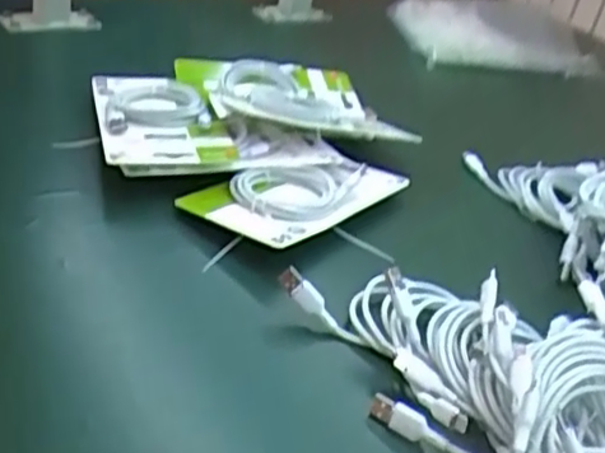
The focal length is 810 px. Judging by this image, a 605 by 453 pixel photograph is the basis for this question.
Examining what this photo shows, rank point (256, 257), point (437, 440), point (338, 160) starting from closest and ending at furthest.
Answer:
point (437, 440)
point (256, 257)
point (338, 160)

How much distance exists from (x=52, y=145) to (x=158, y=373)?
0.623ft

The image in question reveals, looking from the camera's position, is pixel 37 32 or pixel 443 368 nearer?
pixel 443 368

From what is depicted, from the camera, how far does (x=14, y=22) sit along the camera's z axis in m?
0.758

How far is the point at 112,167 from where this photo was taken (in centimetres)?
54.4

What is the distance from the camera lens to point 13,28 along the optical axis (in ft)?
2.503

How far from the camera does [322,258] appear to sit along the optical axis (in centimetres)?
54.6

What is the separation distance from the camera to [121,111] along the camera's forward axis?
0.594 metres

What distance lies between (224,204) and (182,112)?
88mm

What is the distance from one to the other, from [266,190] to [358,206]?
67 mm

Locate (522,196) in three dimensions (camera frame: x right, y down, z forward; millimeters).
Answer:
(174, -24, 644)

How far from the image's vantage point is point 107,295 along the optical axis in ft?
1.804

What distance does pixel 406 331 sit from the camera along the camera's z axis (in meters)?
0.471

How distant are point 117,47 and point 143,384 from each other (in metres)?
0.350

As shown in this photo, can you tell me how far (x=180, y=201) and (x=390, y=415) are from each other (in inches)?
8.52

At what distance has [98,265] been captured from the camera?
0.532 m

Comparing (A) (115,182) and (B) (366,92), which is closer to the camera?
(A) (115,182)

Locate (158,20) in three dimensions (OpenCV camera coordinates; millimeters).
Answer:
(-132, -188, 735)

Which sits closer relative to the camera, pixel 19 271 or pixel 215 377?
pixel 19 271

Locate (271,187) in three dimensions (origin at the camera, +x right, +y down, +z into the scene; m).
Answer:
(-0.022, -0.028, 0.583)

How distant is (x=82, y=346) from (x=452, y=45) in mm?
459

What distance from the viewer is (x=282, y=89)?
63.6 cm

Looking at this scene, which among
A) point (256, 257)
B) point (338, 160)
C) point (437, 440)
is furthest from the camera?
point (338, 160)
